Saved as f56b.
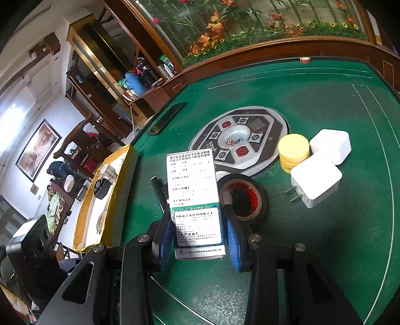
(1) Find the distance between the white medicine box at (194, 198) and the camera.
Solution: 10 centimetres
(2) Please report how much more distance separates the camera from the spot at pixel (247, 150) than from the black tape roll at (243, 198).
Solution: 6 centimetres
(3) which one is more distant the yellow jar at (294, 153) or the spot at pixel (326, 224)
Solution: The yellow jar at (294, 153)
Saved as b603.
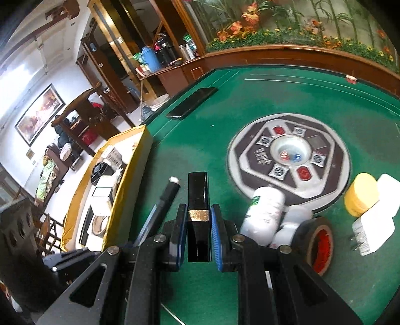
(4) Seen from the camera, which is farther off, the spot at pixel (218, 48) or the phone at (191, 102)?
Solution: The spot at pixel (218, 48)
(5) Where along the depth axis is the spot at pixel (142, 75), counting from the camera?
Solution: 162 centimetres
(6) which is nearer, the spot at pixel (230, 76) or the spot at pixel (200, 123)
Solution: The spot at pixel (200, 123)
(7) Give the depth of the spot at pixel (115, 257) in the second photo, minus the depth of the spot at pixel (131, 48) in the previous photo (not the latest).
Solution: -151 centimetres
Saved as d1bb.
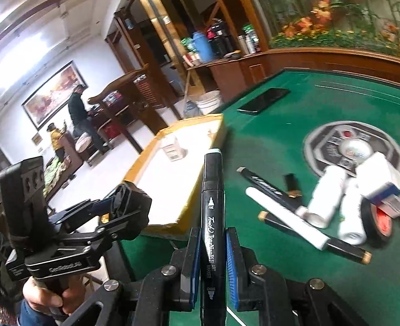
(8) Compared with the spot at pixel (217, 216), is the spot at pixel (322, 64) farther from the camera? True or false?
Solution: True
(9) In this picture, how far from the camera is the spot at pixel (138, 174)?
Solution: 42 centimetres
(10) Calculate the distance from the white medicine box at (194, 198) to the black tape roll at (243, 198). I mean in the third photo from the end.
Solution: 9 centimetres
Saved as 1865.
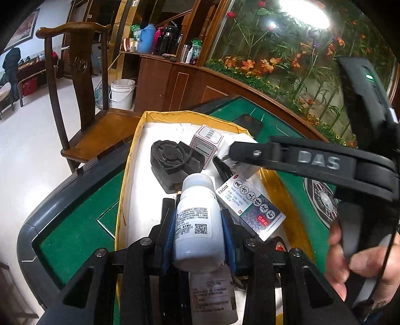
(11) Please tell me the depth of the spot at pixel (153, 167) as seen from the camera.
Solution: 17 centimetres
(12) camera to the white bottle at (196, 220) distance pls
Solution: 9 centimetres
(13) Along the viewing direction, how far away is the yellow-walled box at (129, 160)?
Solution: 14 centimetres
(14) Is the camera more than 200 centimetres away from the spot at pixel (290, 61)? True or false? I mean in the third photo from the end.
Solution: False
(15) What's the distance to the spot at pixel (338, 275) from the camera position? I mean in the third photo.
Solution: 13 centimetres
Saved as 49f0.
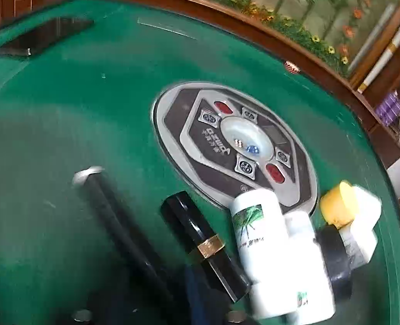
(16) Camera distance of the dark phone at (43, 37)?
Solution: 24 centimetres
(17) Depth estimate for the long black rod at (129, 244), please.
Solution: 12 centimetres
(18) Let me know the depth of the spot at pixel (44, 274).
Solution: 9 centimetres
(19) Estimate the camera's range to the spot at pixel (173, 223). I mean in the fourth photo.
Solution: 10 centimetres
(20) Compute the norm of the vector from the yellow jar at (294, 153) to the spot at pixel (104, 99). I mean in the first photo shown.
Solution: 400 centimetres
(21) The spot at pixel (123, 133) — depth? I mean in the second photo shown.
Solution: 34 centimetres
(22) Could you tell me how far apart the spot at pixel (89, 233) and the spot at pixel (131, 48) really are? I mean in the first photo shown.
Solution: 243 centimetres
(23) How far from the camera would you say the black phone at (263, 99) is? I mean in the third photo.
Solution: 48 centimetres
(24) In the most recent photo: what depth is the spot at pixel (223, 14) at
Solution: 100 centimetres
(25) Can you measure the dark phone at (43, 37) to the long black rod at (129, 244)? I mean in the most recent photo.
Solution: 30 centimetres
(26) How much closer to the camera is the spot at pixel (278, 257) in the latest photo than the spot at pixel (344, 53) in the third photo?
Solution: 64 centimetres
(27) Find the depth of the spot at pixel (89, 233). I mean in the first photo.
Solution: 31 centimetres
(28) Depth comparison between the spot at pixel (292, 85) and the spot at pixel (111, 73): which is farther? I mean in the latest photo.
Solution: The spot at pixel (292, 85)
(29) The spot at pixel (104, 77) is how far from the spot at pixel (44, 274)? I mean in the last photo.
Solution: 20 centimetres
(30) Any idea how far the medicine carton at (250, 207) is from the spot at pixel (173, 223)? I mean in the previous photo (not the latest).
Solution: 8 centimetres
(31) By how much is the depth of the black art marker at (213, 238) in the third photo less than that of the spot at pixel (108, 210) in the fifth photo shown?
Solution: 2 centimetres
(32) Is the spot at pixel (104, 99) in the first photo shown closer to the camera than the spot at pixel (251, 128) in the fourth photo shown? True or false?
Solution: False
